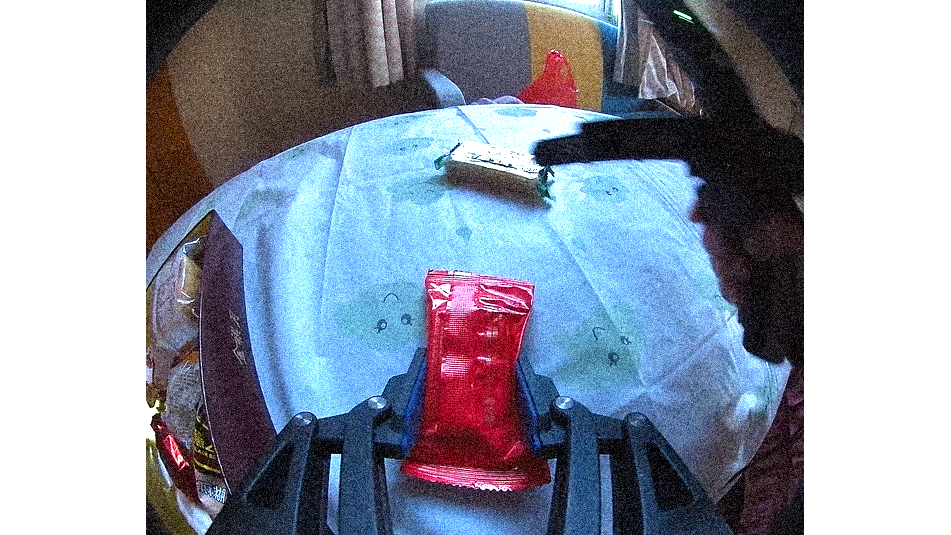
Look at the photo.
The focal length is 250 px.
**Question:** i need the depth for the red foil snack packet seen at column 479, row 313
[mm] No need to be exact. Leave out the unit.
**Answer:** 110

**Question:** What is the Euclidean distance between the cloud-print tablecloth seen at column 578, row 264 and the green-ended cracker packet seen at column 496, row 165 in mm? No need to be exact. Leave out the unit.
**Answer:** 113

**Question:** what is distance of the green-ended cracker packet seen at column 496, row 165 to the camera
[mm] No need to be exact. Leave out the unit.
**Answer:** 204

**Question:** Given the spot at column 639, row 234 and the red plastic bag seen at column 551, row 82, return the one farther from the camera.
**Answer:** red plastic bag seen at column 551, row 82

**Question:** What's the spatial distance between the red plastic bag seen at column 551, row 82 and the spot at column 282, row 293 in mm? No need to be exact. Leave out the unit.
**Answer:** 752

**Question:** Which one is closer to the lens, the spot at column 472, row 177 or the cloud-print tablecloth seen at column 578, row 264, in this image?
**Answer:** cloud-print tablecloth seen at column 578, row 264

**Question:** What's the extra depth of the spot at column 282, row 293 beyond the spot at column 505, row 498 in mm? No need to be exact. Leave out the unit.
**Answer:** 55

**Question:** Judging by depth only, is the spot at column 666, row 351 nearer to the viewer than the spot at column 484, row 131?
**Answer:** yes

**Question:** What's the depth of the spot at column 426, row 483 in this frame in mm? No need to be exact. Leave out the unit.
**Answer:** 90

